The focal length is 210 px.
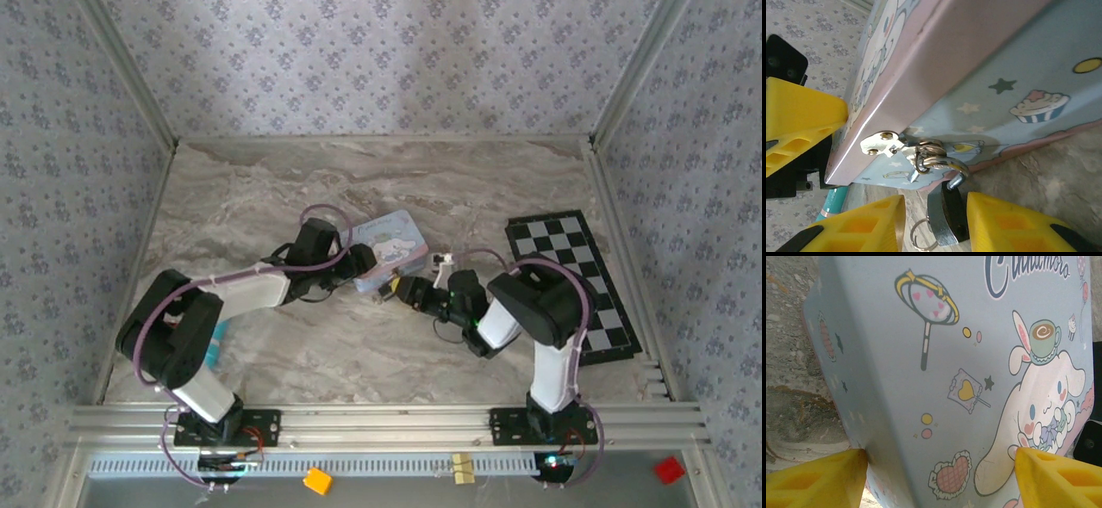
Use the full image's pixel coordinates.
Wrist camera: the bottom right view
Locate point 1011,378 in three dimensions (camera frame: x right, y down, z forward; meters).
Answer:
(0.034, -0.002, 0.089)

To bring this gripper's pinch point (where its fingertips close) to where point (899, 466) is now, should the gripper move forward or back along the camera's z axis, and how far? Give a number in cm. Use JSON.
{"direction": "back", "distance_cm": 2.7}

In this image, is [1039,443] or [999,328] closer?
[999,328]

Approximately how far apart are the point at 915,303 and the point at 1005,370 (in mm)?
48

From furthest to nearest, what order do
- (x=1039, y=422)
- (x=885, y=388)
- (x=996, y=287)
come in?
1. (x=1039, y=422)
2. (x=996, y=287)
3. (x=885, y=388)

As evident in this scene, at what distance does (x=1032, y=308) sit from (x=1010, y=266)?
0.024 meters

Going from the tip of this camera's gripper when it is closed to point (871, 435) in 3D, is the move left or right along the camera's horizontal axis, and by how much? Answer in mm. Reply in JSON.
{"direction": "left", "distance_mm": 25}

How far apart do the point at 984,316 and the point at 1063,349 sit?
73 mm

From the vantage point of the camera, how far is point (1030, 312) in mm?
97

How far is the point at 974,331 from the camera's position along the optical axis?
0.246 ft

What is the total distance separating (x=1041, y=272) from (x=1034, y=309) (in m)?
0.019

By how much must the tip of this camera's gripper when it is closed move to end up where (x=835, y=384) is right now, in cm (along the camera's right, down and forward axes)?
(-4.8, -3.3, 0.3)

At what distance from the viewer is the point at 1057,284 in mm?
112

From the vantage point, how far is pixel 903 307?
0.197 ft

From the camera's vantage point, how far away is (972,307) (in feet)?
0.243

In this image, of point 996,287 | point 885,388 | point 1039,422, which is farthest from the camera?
point 1039,422

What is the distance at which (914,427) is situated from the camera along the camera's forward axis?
6.4cm

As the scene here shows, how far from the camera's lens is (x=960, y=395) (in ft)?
0.237

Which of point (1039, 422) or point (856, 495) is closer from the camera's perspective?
point (856, 495)

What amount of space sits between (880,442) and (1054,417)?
0.100 metres

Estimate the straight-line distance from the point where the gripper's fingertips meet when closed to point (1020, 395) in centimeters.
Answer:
4.7

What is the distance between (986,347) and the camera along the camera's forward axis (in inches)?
3.12

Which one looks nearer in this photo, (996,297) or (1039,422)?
(996,297)

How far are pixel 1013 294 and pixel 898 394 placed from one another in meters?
0.067

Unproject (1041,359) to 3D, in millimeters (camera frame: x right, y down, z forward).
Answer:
(57, -12, 106)

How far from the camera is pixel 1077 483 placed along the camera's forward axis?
70 mm

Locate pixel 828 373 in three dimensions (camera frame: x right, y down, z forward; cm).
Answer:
(-5.0, -0.4, 9.9)
